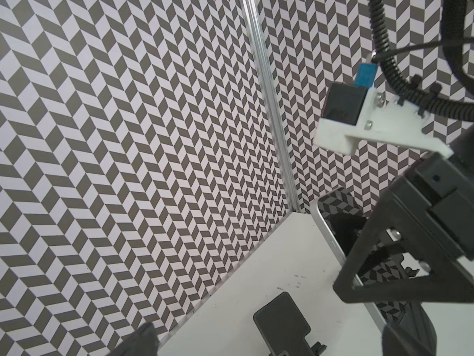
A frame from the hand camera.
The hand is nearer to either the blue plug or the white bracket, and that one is the white bracket.
